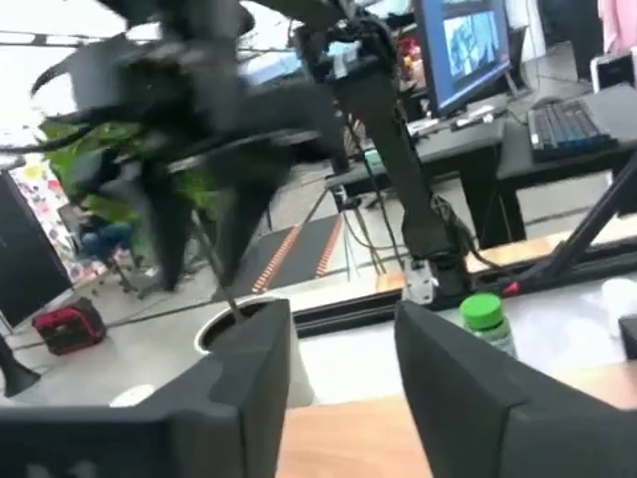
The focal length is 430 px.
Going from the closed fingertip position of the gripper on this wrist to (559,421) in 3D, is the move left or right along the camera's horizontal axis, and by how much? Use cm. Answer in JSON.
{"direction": "right", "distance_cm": 2.1}

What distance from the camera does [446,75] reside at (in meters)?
0.944

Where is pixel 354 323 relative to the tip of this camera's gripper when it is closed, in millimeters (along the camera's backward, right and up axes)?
(-615, 54, -122)

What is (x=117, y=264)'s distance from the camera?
14.658 ft

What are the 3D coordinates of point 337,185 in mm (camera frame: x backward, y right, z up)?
(-1154, 50, 144)

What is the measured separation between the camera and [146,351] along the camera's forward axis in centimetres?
300.6

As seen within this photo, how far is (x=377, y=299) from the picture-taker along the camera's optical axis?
75.5 centimetres

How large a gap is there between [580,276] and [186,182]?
1.898 feet

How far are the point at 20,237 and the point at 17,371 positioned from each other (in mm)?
1494

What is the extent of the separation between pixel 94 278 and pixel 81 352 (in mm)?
1241

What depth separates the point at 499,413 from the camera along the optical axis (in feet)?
0.196

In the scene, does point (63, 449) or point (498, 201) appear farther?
point (498, 201)

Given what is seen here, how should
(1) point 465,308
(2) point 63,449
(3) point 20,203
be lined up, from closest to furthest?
(2) point 63,449 → (1) point 465,308 → (3) point 20,203

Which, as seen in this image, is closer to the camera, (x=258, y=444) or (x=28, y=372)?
(x=258, y=444)

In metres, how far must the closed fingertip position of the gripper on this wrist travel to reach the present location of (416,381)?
0.026

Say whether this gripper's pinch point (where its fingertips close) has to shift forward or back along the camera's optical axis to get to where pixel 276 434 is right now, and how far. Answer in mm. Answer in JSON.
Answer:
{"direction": "back", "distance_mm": 25}

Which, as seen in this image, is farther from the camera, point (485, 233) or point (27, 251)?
point (27, 251)

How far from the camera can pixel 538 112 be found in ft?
3.976

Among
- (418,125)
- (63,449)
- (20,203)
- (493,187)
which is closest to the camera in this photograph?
(63,449)

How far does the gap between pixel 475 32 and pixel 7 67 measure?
4.419 m

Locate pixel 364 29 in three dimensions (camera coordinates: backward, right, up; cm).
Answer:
(-46.8, 4.9, 22.7)

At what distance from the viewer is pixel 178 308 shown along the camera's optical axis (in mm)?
3538

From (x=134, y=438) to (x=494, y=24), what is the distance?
54.19 inches

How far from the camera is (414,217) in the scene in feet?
1.987

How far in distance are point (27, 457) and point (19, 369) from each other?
388.5cm

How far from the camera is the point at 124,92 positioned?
21.1cm

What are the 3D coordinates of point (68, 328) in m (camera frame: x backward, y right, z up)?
(-3.416, -2.043, -0.731)
